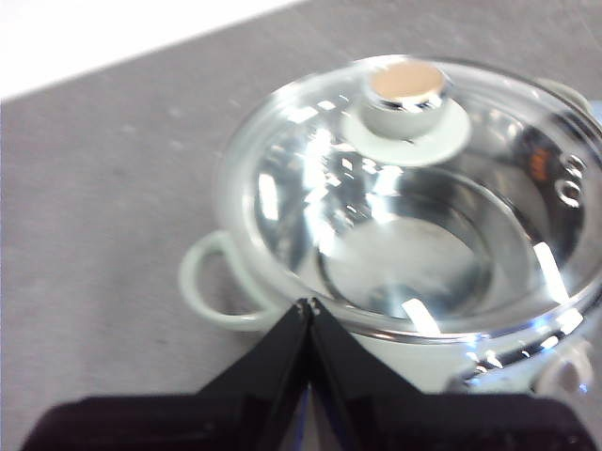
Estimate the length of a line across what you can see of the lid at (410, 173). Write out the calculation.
Real size ≈ 15.1 cm
Opposite edges: (410, 58), (410, 334)
Apparent size = 334 - 58 = 276 px
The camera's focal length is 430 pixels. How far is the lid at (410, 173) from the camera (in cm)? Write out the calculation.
Distance = focal length × real size / apparent size = 430 × 15.1 / 276 = 23.5 cm
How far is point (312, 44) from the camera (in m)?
0.680
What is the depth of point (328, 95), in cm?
34.1
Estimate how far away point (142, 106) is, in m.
0.624
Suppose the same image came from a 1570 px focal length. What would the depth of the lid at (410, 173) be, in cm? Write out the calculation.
Distance = focal length × real size / apparent size = 1570 × 15.1 / 276 = 85.9 cm
